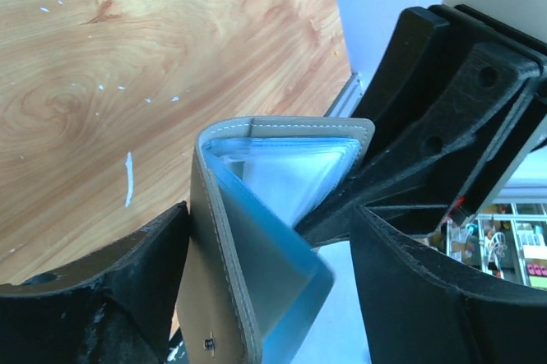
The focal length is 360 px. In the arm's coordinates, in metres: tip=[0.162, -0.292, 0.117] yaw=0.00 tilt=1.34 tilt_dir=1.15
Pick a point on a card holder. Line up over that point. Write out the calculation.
Card holder: at (237, 311)
Where the gripper would land: (104, 217)
Gap right in the image ≈ -0.049 m, after correcting for the viewing angle (in raw pixels, the point is right of the landing spot)
Gap up in the image ≈ -0.031 m
Image right, in the arm's axes = (cos(yaw), sin(yaw)) = (cos(0.00), sin(0.00)) = (1.000, 0.000)
Image up, in the arm's axes = (-sin(yaw), cos(yaw)) = (0.000, 1.000)
Move = gap right × image right + gap up × image up = -0.049 × (1.000, 0.000) + (-0.031) × (0.000, 1.000) = (-0.049, -0.031) m
New position = tip + move = (0.162, -0.292) + (-0.049, -0.031) = (0.113, -0.323) m
Length of the move = √((-0.049)² + (-0.031)²) = 0.058 m
Lined up before the move (within 0.02 m)? 0.058 ≥ 0.02, so no
